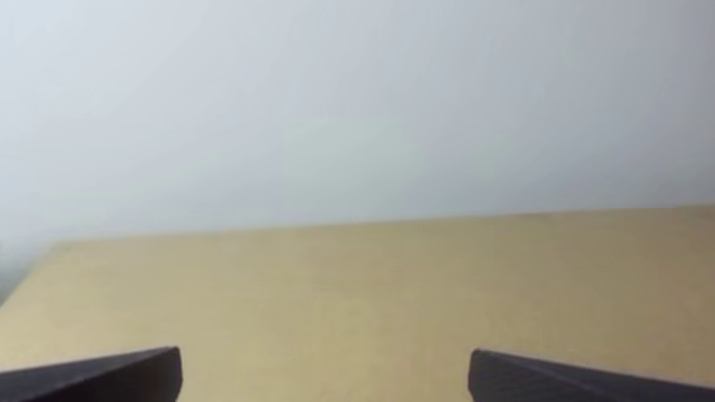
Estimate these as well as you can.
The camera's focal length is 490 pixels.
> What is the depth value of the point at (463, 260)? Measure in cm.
Roughly 45.4 cm.
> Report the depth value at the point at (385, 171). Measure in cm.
Roughly 66.6 cm.
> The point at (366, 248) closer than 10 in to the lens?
No.
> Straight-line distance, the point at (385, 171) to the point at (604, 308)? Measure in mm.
Roughly 367 mm.
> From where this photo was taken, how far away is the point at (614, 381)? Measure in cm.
Roughly 6.6 cm.
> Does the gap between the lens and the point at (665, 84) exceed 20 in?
Yes.
